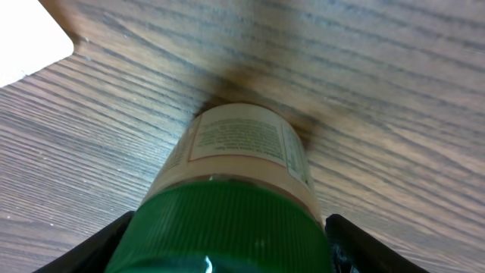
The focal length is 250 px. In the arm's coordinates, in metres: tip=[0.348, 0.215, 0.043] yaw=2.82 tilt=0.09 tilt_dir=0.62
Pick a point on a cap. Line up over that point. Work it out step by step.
Cap: at (220, 220)
Going straight down, the gripper lands at: (245, 155)
Offset right in the picture: about -0.003 m
Offset up in the picture: about 0.032 m (as if seen from straight overhead; perspective puts the point's pixel below the landing spot)
Picture right, in the arm's axes = (cos(yaw), sin(yaw)) = (cos(2.82), sin(2.82)) = (-0.949, 0.316)
Picture up, in the arm's axes = (-sin(yaw), cos(yaw)) = (-0.316, -0.949)
Move = offset right * picture right + offset up * picture up = -0.003 * (-0.949, 0.316) + 0.032 * (-0.316, -0.949) = (-0.007, -0.031) m
Target = tip + move = (0.348, 0.215) + (-0.007, -0.031) = (0.341, 0.184) m
Distance to move = sqrt((-0.007)^2 + (-0.031)^2) = 0.032 m
Lined up to begin with (within 0.02 m)? 0.032 >= 0.02, so no
